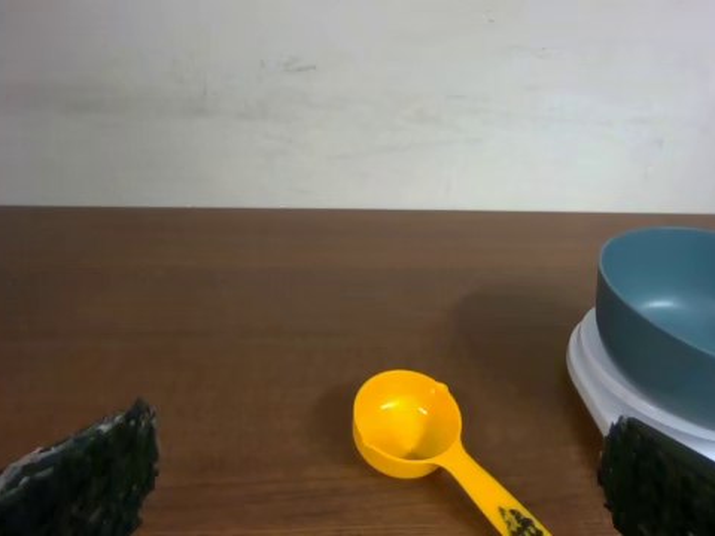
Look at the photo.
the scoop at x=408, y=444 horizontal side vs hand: Right
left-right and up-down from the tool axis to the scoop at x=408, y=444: Right by 0.01 meters, then down by 0.16 meters
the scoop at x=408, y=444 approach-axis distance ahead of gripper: 0.15 meters
